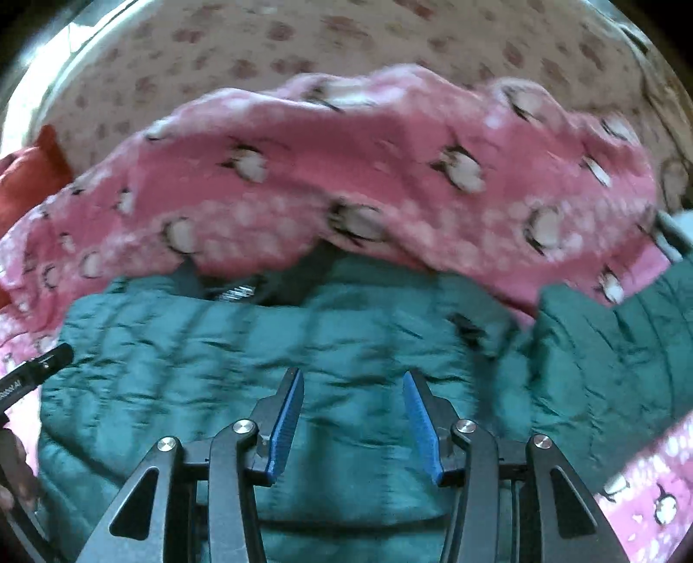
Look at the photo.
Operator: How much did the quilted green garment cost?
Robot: The photo can't show what the garment cost.
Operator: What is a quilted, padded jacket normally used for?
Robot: It is worn to keep a person warm in cold weather.
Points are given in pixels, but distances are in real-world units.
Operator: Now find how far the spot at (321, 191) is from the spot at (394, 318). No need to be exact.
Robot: 0.12 m.
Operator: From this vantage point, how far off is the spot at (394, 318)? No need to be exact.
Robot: 0.18 m.
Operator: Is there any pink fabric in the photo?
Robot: Yes, there is.
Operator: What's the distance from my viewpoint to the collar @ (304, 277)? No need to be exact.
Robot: 0.22 m.
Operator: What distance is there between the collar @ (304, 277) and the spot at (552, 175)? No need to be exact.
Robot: 0.26 m.
